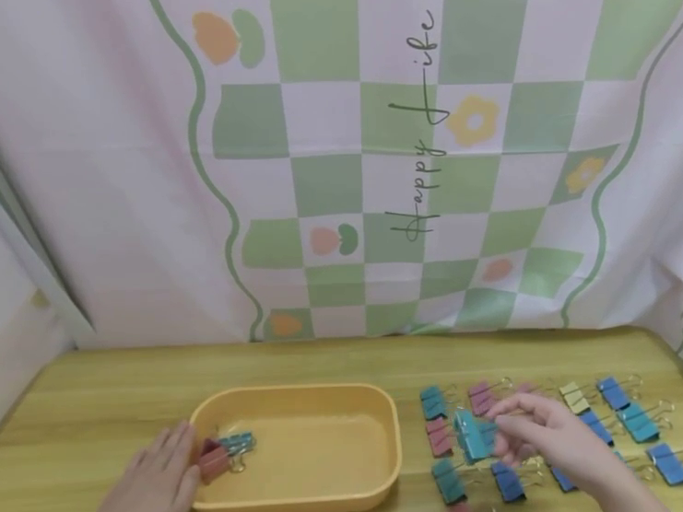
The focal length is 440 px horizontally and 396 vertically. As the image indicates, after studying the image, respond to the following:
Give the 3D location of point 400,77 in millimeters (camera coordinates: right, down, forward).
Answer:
(63, -209, 475)

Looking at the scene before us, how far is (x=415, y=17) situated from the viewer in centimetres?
43.8

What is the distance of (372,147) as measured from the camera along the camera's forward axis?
0.533 meters

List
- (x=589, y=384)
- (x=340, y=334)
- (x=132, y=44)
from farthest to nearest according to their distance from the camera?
(x=340, y=334), (x=589, y=384), (x=132, y=44)

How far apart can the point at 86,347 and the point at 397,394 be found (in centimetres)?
49.8

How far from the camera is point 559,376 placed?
614 millimetres

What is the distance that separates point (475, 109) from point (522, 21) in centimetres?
9.8

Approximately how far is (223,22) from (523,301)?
0.554m

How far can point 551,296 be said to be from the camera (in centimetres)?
64.9

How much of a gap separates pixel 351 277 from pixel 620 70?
43.2 cm

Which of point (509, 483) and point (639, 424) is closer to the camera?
point (509, 483)

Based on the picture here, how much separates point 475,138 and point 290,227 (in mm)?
261

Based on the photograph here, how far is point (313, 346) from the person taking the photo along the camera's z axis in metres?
0.734

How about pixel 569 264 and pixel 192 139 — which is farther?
pixel 569 264

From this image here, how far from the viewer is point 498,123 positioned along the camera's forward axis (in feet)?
1.628

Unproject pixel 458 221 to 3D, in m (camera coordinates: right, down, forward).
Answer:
(0.157, -0.052, 0.579)

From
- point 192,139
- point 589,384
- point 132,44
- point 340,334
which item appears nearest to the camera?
point 132,44

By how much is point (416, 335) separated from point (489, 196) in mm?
306

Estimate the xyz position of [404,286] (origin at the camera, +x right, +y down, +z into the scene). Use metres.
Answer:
(0.094, 0.051, 0.655)

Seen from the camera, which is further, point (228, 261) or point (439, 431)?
point (228, 261)

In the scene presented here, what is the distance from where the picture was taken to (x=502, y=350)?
2.241 feet

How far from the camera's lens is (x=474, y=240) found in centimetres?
59.4

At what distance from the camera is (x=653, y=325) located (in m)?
0.701
